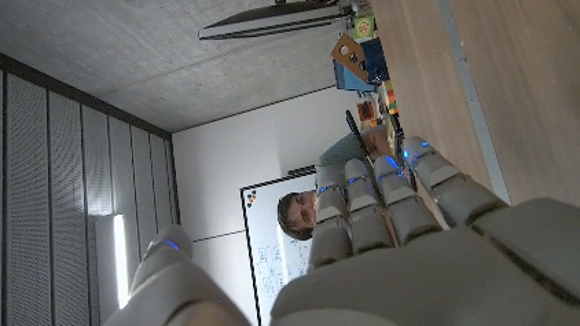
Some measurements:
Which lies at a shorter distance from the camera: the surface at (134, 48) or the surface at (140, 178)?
the surface at (134, 48)

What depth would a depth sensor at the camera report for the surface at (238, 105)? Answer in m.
2.40 metres

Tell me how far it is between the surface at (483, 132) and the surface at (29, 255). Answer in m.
1.79 metres

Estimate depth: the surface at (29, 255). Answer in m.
1.37 metres

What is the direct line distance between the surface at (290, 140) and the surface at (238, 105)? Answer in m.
0.48 metres

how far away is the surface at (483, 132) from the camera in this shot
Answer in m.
0.21 metres

